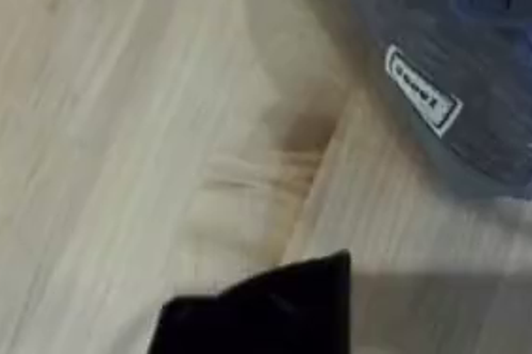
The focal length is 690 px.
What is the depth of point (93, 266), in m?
0.300
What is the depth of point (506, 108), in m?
0.247
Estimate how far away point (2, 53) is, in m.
0.319
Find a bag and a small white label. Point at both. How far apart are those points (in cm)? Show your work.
Bag: at (498, 40), depth: about 22.5 cm
Small white label: at (440, 108), depth: about 26.6 cm
Gap across the image: about 2.1 cm
Depth gap = 26.6 - 22.5 = 4.1 cm
Total distance = sqrt(gap across the image^2 + depth gap^2) = sqrt(2.1^2 + 4.1^2) = 4.6 cm
